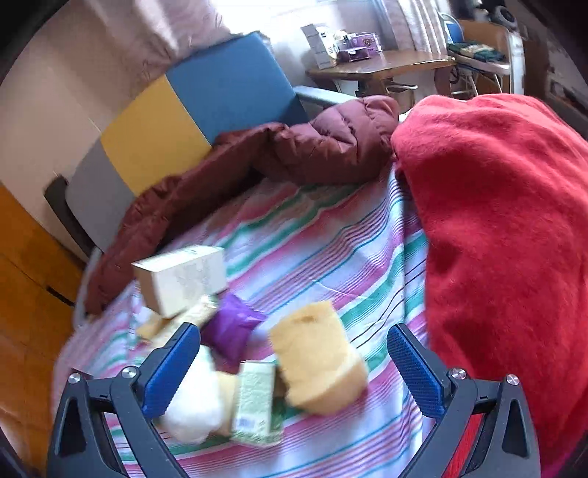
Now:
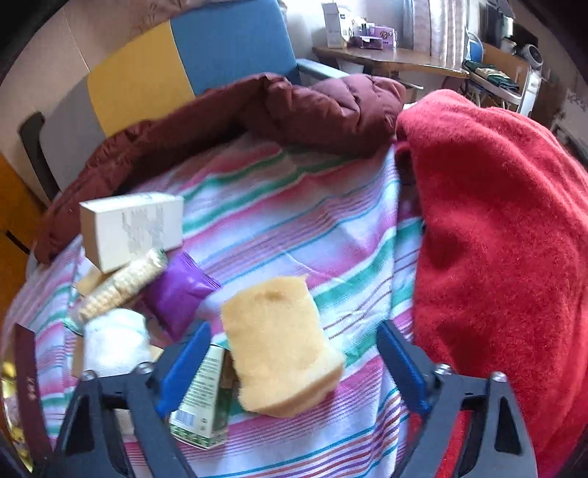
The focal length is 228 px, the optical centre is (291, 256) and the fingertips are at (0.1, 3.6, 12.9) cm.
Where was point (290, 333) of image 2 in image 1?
[322, 345]
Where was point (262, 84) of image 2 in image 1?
[268, 135]
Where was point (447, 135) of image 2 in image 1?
[431, 150]
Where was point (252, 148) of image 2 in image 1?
[273, 192]
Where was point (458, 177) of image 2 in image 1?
[446, 187]
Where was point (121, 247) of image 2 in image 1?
[178, 296]
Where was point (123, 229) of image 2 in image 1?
[178, 281]
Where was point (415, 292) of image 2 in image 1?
[426, 296]
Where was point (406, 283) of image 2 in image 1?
[418, 290]
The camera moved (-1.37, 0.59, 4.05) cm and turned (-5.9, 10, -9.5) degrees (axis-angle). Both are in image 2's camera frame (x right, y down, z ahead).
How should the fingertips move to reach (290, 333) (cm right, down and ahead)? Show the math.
Same point in image 1: (322, 345)
Lens distortion: too large to triangulate
Depth ≈ 11.3 cm
Right of the camera ≈ 0.0 cm
Down from the camera ≈ 4.0 cm
From the fingertips = (right, down, depth) − fingertips = (0.0, 4.0, 11.3) − (0.1, 3.6, 12.9) = (-0.1, 0.4, -1.6) cm
Would closing now pinch that exact spot? yes
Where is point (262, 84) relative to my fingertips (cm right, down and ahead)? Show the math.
Same point in image 1: (268, 135)
Lens distortion: too large to triangulate
Depth ≈ 21.4 cm
Right of the camera ≈ -3.4 cm
Down from the camera ≈ -20.6 cm
From the fingertips = (right, down, depth) − fingertips = (-3.4, -20.6, 21.4) − (0.1, 3.6, 12.9) = (-3.5, -24.2, 8.5) cm
Would closing now pinch that exact spot? no
